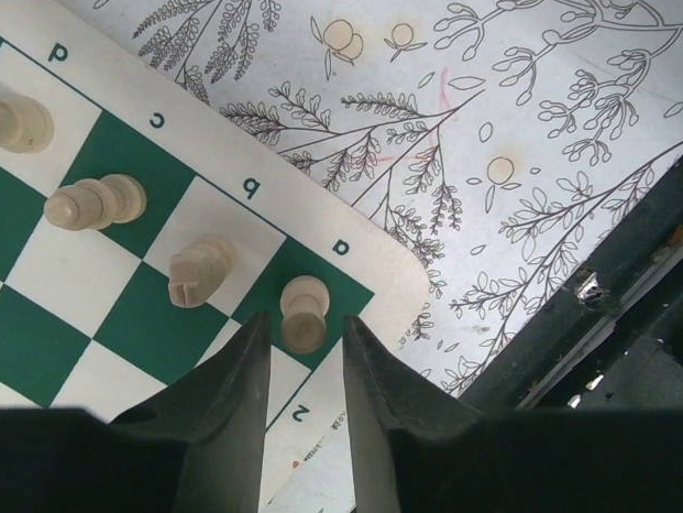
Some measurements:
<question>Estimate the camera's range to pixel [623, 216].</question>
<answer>16.7cm</answer>
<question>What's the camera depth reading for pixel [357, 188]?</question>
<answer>16.2cm</answer>
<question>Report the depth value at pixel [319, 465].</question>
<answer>18.5cm</answer>
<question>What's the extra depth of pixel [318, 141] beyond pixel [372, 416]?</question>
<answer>8.3cm</answer>
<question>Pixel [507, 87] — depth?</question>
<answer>15.7cm</answer>
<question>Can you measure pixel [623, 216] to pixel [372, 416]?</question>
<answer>13.6cm</answer>
